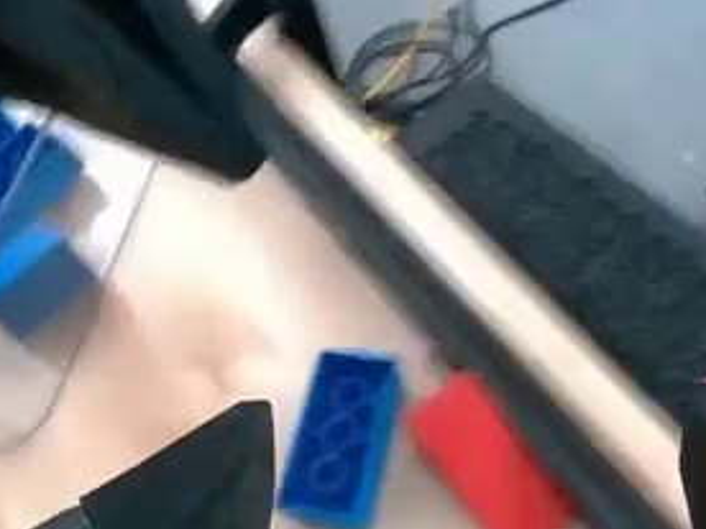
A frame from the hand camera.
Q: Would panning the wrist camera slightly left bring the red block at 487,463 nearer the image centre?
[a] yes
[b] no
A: b
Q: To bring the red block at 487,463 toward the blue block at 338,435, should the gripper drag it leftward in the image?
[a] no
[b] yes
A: b
